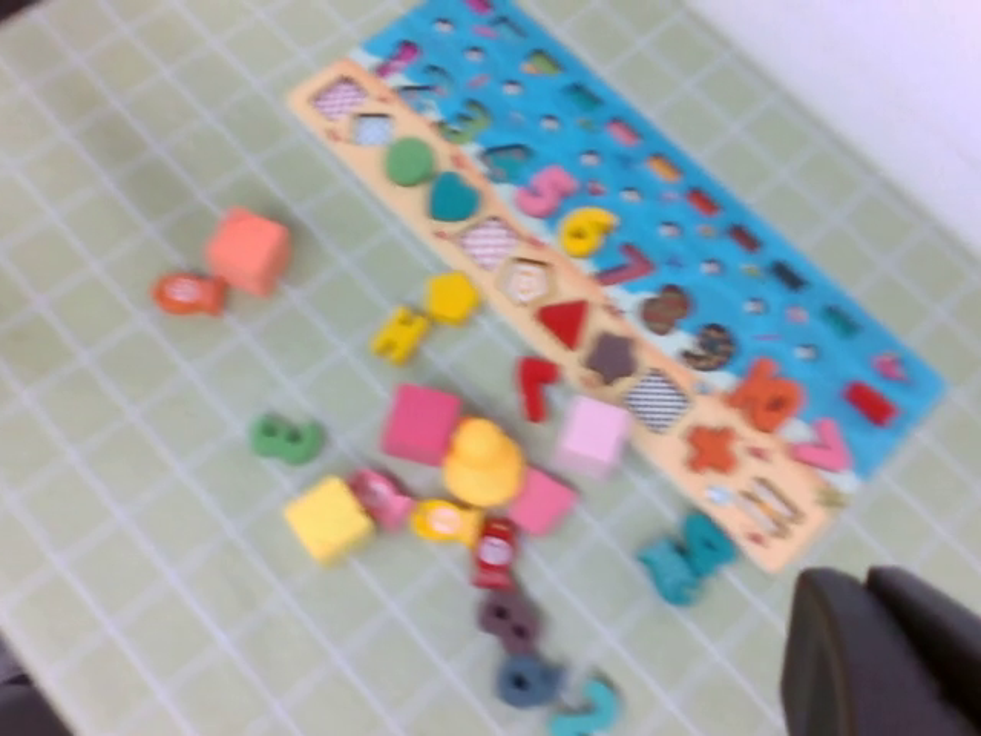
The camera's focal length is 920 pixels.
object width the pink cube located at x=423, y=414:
3.8 cm
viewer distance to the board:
58.9 cm
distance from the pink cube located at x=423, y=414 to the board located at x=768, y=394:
22.4 cm
